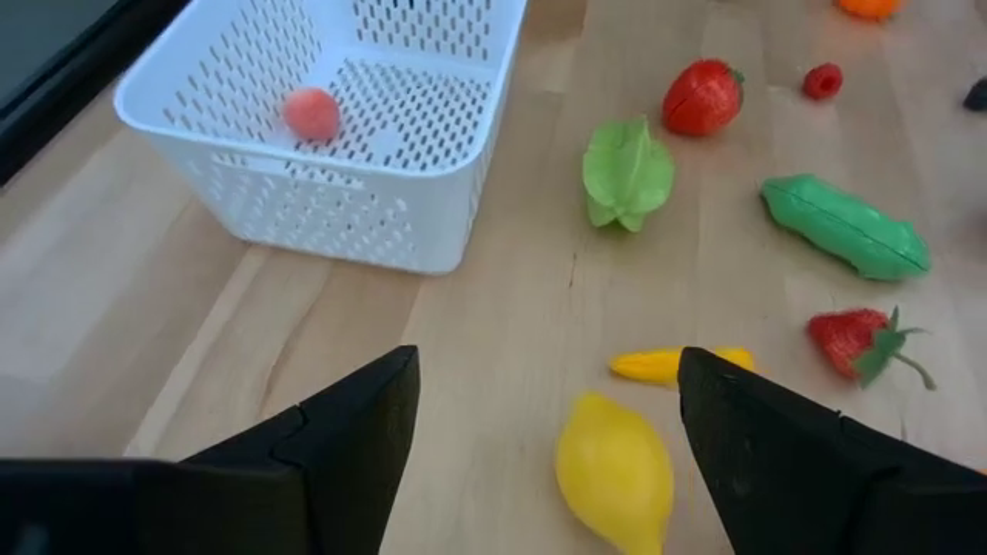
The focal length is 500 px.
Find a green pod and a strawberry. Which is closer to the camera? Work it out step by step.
Green pod: at (875, 241), depth ≈ 25.9 cm
Strawberry: at (858, 336), depth ≈ 22.9 cm
Compare the depths: 22.9 < 25.9
Closer to the camera: strawberry
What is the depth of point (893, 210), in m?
0.304
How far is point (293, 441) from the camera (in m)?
0.063
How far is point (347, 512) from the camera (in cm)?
7.1
